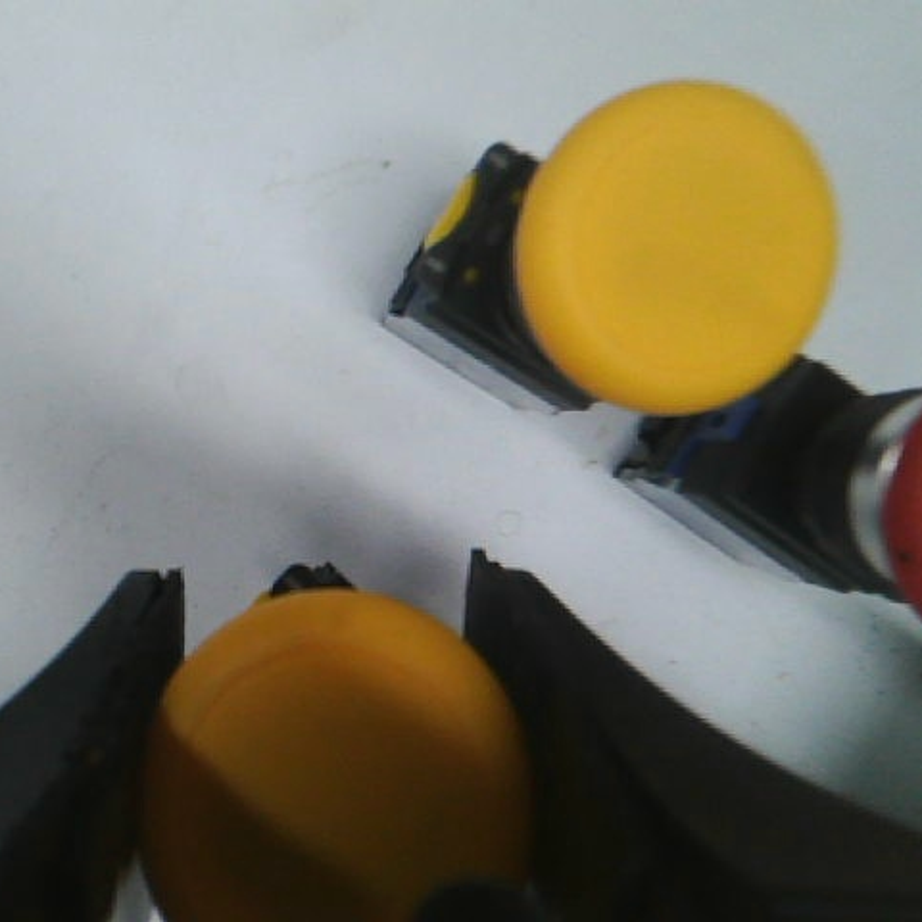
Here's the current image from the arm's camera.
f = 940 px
the yellow button at (677, 244) physical width:
3.7cm
